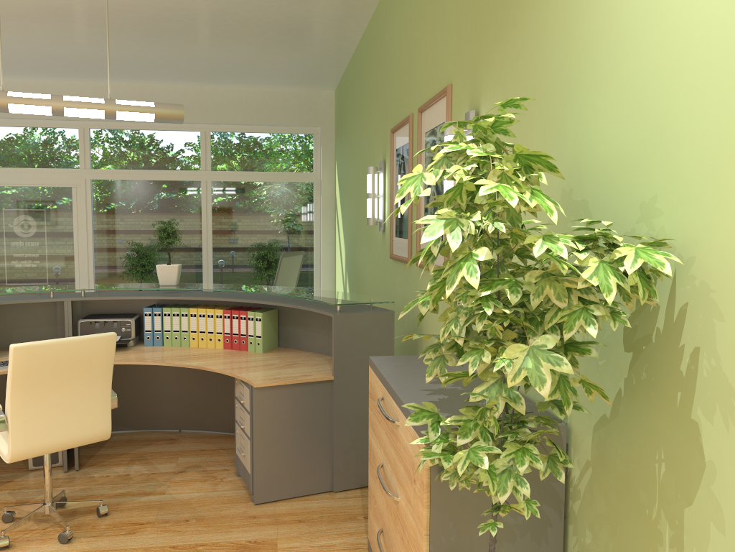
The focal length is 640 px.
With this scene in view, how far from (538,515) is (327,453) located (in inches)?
91.0

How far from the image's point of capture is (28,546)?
125 inches

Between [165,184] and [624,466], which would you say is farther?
[165,184]

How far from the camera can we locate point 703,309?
1.40 meters

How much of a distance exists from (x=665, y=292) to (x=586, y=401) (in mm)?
519

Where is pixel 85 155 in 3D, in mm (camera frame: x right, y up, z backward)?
(-3922, 1669, -8838)

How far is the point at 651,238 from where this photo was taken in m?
1.59

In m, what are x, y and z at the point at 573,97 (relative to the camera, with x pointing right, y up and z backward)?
(0.64, 0.56, -1.99)

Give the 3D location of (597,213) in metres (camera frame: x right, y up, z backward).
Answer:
(0.67, 0.18, -1.85)

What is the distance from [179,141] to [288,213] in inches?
72.1

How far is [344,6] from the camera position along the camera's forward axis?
558 centimetres

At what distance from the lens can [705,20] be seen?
139 cm

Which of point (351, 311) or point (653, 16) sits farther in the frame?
point (351, 311)

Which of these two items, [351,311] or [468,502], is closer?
[468,502]

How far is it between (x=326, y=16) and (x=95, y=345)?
155 inches

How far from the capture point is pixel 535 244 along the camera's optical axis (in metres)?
1.31

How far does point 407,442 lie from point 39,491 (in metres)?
2.75

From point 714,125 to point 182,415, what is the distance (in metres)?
4.38

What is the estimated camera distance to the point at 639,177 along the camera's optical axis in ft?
5.38

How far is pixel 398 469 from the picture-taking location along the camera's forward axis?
7.77ft

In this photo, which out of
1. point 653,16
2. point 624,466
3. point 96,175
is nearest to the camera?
point 653,16

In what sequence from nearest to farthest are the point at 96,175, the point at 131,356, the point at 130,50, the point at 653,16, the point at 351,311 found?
the point at 653,16
the point at 351,311
the point at 131,356
the point at 130,50
the point at 96,175

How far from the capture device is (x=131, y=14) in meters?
5.81
